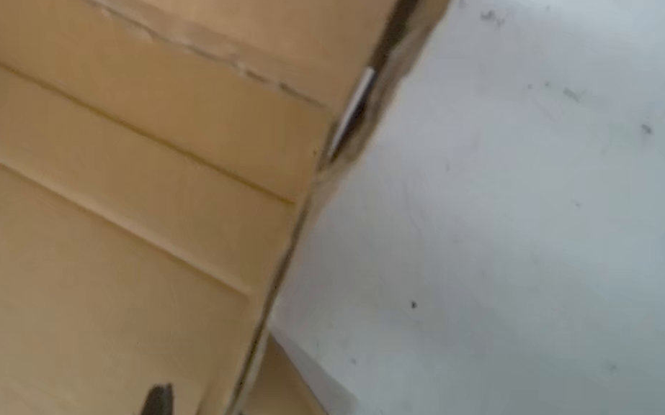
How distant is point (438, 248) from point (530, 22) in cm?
12.9

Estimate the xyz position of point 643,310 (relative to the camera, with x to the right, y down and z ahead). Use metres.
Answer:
(0.123, 0.037, 0.257)

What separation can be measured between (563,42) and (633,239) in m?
0.095

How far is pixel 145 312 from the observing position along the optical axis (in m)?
0.206

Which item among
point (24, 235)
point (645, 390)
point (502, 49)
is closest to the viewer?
point (24, 235)

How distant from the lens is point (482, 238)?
25.0 cm

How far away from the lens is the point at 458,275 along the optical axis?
0.800ft

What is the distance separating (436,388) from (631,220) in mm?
116

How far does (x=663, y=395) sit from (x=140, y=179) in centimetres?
22.9

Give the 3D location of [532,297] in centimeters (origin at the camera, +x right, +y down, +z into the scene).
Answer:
(8.0, 3.3, 24.8)

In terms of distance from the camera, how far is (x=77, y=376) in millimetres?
194

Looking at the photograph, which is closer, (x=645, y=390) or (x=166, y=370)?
(x=166, y=370)

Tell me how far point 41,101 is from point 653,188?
0.953 ft

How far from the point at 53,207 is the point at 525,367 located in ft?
0.694

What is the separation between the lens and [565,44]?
11.25 inches

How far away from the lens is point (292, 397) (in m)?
0.215

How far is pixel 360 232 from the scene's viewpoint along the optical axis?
23.9cm

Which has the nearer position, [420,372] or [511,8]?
[420,372]

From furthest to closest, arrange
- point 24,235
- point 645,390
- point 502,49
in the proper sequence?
1. point 502,49
2. point 645,390
3. point 24,235

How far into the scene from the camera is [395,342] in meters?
0.231

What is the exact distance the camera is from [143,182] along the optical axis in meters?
0.216

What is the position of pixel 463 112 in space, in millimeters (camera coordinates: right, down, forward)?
(61, -46, 265)

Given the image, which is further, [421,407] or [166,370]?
[421,407]
